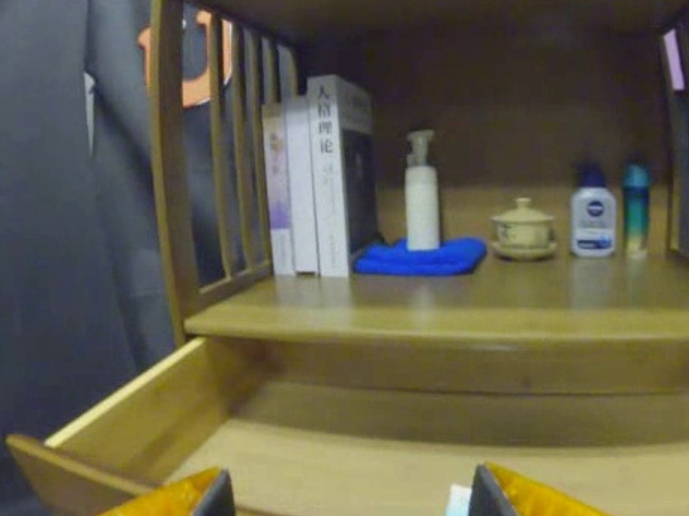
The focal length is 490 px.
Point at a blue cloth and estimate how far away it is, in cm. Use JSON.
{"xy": [386, 257], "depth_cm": 57.3}
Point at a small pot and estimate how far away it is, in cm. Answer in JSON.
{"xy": [526, 230], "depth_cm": 57.6}
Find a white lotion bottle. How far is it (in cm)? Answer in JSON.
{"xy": [419, 177], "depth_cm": 62.4}
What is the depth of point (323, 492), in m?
0.338
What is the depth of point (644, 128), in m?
0.553
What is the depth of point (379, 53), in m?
0.620
